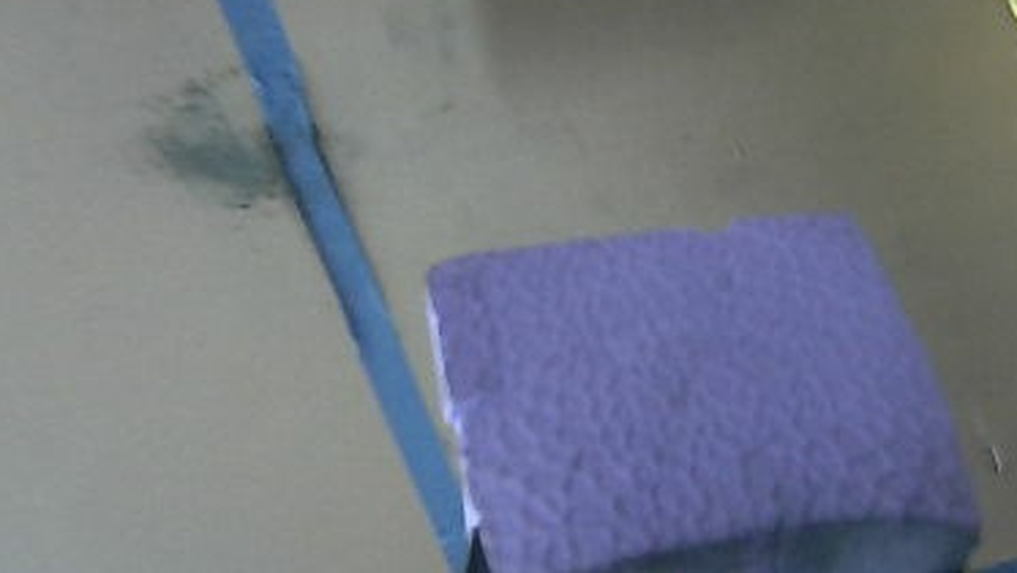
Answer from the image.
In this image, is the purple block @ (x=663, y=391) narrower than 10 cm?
yes
